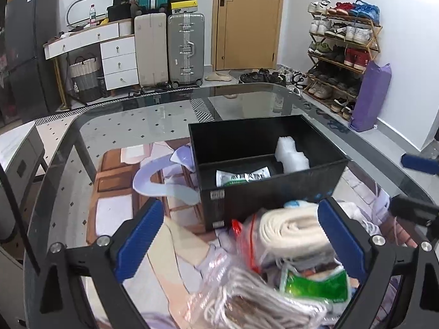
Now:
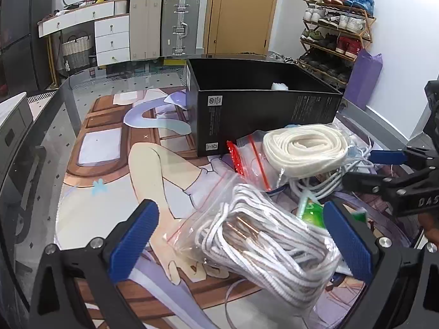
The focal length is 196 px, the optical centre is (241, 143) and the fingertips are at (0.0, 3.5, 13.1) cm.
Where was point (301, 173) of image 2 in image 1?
[288, 255]
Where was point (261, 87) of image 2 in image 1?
[265, 150]
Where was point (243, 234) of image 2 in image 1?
[242, 312]
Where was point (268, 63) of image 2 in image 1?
[272, 115]
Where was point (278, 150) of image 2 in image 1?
[272, 234]
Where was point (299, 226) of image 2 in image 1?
[286, 303]
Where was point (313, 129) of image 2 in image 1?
[308, 209]
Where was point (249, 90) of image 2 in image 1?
[249, 181]
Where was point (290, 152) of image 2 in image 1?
[282, 235]
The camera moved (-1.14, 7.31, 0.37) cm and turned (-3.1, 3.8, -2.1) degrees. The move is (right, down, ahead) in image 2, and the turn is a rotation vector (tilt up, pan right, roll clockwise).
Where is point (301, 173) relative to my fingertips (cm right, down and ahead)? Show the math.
Same point in image 1: (288, 255)
Lens distortion: too large to triangulate
Depth by eye ≈ 15.0 cm
Right of the camera ≈ 4.7 cm
Down from the camera ≈ 2.4 cm
Offset = (right, down, depth) − fingertips = (4.7, 2.4, 15.0) − (0.0, 3.5, 13.1) = (4.7, -1.1, 1.9) cm
Is that point where the fingertips would close? no
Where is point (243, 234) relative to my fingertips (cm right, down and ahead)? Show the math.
Same point in image 1: (242, 312)
Lens distortion: too large to triangulate
Depth by eye ≈ 11.2 cm
Right of the camera ≈ 0.1 cm
Down from the camera ≈ 5.6 cm
Offset = (right, down, depth) − fingertips = (0.1, 5.6, 11.2) − (0.0, 3.5, 13.1) = (0.1, 2.1, -1.9) cm
Is that point where the fingertips would close? maybe
